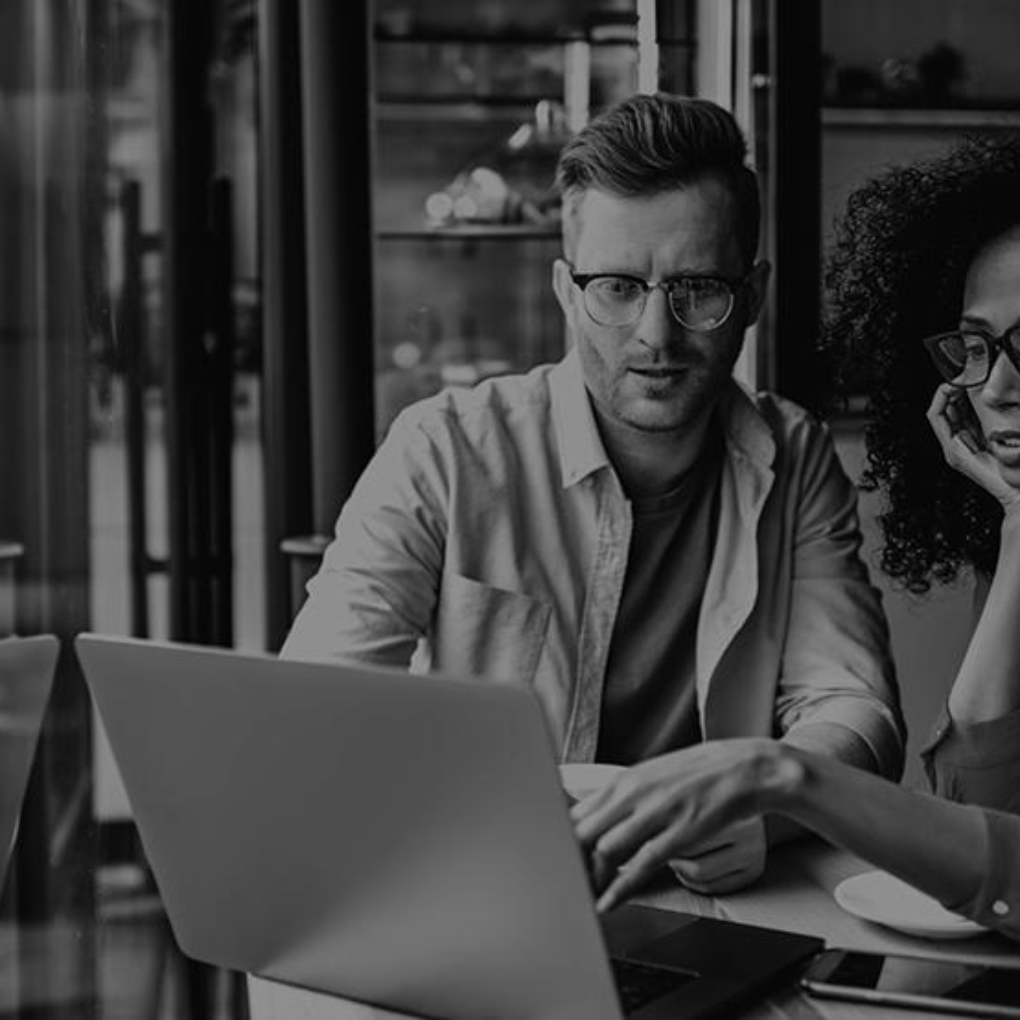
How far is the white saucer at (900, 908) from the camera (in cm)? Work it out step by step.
Edge pixels: (839, 882), (976, 937)
Real size ≈ 11.6 cm
Size in pixels = √((976 − 839)² + (937 − 882)²) = 148 px
Focal length ≈ 1580 px
Depth = focal length × real size ÷ size in pixels = 1580 × 11.6 ÷ 148 = 123.8 cm
